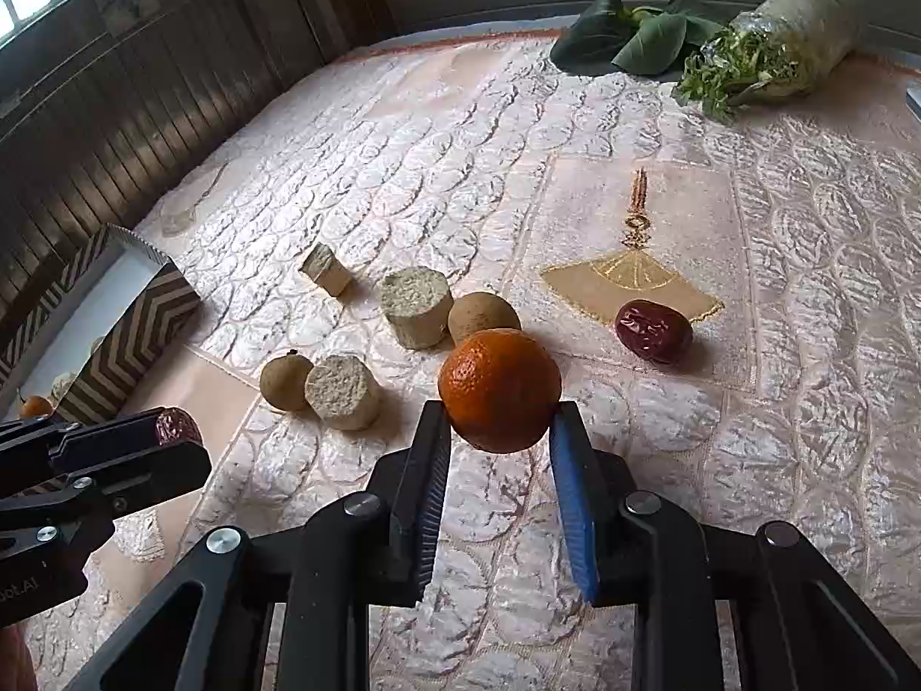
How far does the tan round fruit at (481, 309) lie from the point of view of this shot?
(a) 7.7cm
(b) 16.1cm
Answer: (b)
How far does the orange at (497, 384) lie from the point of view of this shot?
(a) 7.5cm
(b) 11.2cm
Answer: (b)
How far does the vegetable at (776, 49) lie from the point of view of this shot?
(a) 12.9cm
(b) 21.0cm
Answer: (b)
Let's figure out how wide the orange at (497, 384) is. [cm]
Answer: 3.2cm
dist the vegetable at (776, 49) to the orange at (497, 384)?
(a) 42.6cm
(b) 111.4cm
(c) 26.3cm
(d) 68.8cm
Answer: (c)
